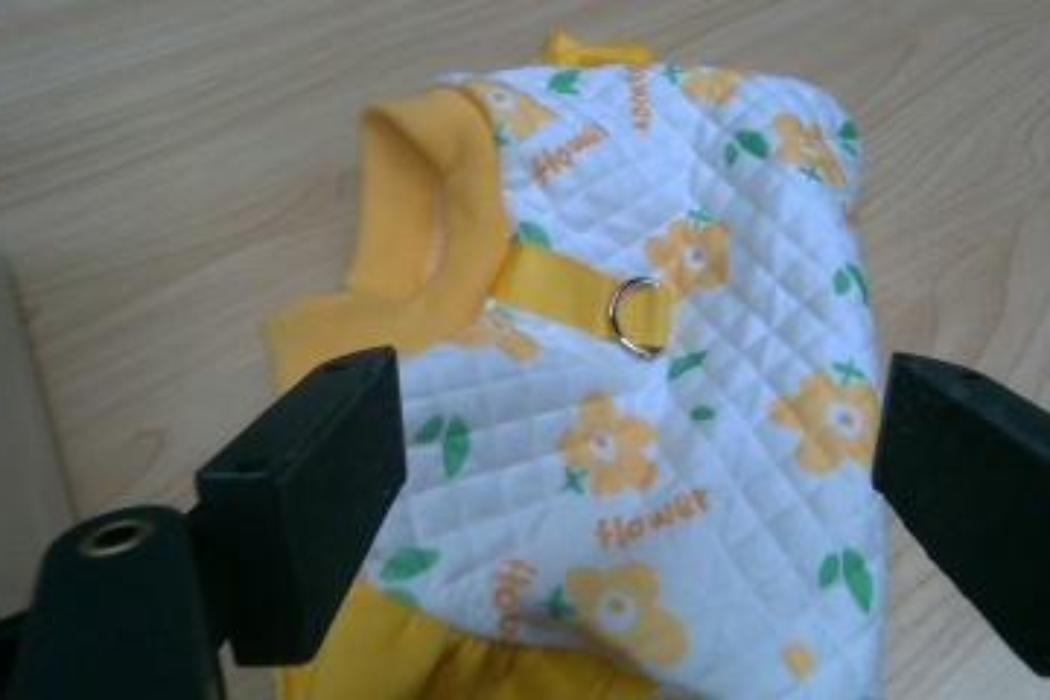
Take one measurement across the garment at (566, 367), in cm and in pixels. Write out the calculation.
Physical size ≈ 15.0 cm
Endpoints: (278, 367), (876, 367)
Size in the image = 876 - 278 = 598 px
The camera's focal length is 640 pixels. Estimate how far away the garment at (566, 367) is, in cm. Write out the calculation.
Distance = focal length × physical size / size in the image = 640 × 15.0 / 598 = 16.1 cm
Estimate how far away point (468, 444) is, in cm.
15.1
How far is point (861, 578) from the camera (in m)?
0.15
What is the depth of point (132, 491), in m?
0.17
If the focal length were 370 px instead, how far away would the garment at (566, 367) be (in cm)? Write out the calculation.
Distance = focal length × physical size / size in the image = 370 × 15.0 / 598 = 9.3 cm
